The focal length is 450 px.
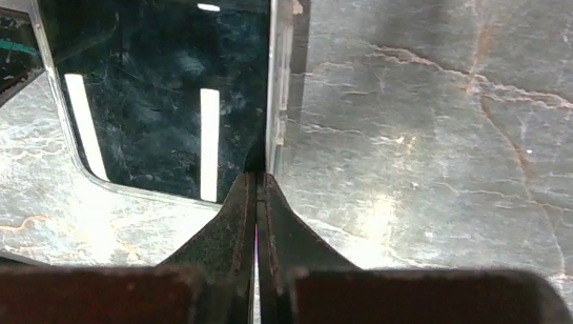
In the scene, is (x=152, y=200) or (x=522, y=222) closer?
(x=522, y=222)

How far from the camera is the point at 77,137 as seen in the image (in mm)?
167

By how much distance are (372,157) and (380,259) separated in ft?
0.152

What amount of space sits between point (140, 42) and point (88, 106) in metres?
0.035

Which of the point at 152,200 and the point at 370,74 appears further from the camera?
the point at 152,200

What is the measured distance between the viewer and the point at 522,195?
0.148 m

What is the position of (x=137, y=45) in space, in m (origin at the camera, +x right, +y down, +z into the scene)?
(-0.046, -0.036, 0.136)

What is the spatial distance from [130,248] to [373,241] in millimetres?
109

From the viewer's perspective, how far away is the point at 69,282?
0.111 feet

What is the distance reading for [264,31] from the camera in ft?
0.419

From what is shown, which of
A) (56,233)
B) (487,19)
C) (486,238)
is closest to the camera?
(487,19)

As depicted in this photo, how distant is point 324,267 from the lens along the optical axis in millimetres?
78

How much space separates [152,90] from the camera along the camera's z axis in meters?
0.145

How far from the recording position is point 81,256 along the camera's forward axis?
21.7cm

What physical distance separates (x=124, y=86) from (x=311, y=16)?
0.066 metres

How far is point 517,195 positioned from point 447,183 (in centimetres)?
2.1

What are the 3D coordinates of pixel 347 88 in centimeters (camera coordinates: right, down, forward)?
(1.9, -2.3, 13.9)

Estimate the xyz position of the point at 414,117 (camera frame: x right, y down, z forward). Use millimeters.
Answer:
(39, -14, 140)

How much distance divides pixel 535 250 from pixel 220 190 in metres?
0.110

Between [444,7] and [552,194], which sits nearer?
[444,7]

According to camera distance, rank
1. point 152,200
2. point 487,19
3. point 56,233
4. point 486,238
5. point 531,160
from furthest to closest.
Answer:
point 56,233, point 152,200, point 486,238, point 531,160, point 487,19

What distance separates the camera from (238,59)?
0.438ft

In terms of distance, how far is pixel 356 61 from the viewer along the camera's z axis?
0.438 ft
